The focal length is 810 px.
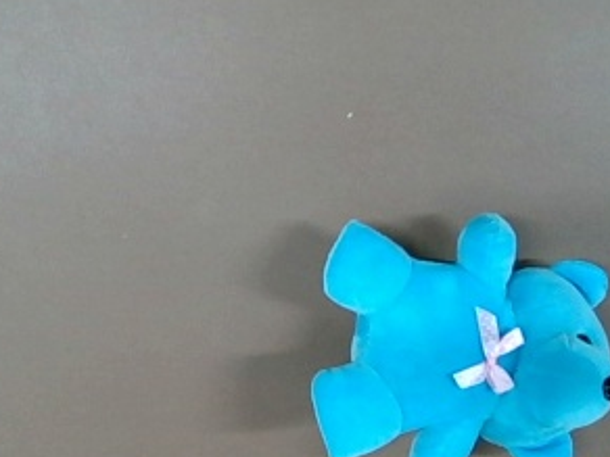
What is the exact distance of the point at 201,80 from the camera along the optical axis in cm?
53.0

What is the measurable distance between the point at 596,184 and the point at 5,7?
15.87 inches

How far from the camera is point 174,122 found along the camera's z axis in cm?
53.3

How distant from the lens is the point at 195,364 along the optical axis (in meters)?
0.56

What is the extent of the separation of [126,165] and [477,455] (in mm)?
328

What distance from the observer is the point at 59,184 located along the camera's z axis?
0.54 metres

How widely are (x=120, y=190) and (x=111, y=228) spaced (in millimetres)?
26

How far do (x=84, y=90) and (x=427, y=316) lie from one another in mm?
266

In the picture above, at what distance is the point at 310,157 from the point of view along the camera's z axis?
1.766 feet

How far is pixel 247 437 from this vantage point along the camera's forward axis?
56.2 cm

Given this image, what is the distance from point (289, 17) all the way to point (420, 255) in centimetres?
19.0

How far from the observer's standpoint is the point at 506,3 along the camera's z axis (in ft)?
1.74

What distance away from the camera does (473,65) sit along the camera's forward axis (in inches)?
21.04

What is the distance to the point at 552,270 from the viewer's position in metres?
0.55

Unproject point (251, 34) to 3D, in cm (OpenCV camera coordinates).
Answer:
(-3.5, -12.5, 52.7)

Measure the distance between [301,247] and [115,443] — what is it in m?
0.19

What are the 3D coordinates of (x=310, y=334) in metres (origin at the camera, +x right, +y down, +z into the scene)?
(0.003, 0.073, 0.555)

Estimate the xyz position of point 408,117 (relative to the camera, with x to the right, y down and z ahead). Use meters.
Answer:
(0.066, -0.072, 0.537)
